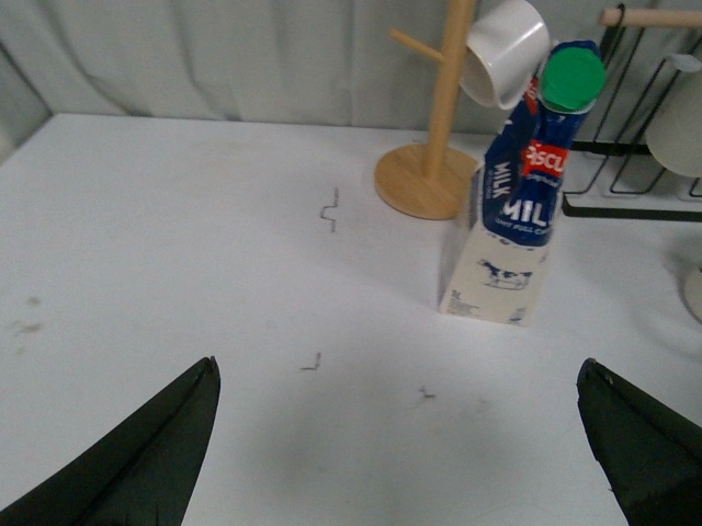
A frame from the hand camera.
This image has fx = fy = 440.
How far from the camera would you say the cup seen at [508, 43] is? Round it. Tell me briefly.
37 cm or so.
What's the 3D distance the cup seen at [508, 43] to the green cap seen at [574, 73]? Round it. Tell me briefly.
approx 18 cm
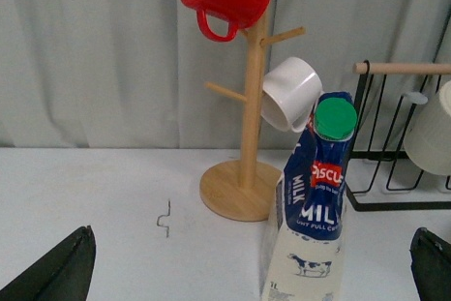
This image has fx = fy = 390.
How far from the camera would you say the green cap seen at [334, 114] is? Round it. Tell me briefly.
27 cm or so.
